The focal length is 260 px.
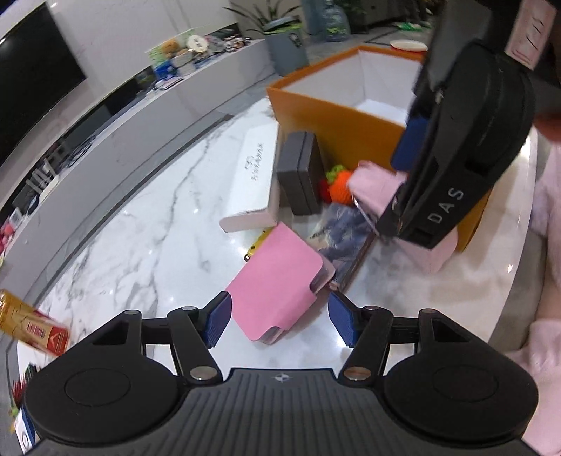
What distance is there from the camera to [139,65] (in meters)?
1.243

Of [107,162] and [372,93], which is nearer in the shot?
[372,93]

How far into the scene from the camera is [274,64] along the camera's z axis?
1565mm

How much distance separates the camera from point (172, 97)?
1343 millimetres

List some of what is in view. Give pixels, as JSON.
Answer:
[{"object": "pink wallet", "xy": [279, 284]}]

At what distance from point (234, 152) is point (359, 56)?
276 millimetres

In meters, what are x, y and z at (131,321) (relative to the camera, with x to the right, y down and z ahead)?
(-0.053, 0.032, 0.079)

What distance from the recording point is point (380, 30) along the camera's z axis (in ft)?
6.110

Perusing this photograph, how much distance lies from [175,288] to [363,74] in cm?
42.5

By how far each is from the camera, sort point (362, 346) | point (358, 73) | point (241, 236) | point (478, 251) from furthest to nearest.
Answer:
point (358, 73) > point (241, 236) > point (478, 251) > point (362, 346)

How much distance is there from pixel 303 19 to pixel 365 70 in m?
2.116

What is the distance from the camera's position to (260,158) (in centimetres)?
25.8

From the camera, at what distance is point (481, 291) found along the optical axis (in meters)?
0.180

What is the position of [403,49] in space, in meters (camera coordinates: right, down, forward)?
(0.231, -0.339, 0.356)

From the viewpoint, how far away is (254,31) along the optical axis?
1.486 metres

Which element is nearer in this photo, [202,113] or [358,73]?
[358,73]

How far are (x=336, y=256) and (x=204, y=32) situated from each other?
1911 millimetres

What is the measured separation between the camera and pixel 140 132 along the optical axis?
132.8 cm
